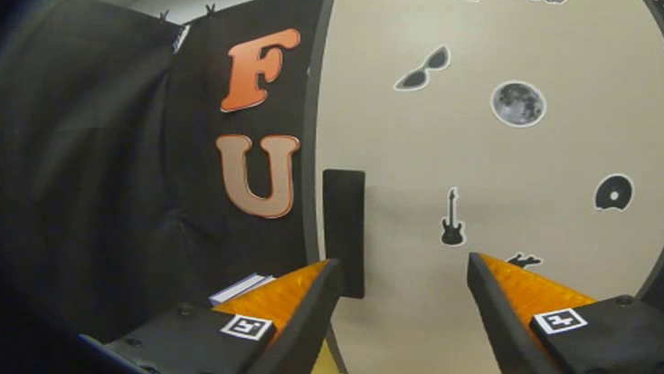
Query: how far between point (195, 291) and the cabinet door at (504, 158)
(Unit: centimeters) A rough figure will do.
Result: 120 centimeters or so.
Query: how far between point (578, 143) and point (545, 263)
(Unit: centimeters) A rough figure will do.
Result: 14 centimeters or so.
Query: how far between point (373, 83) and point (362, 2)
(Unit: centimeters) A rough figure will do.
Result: 11 centimeters or so.
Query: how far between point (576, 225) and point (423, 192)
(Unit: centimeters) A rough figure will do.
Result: 16 centimeters or so.
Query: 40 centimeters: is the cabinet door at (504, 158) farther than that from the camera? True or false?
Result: false
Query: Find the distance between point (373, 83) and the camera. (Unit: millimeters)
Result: It's 256 millimeters away.
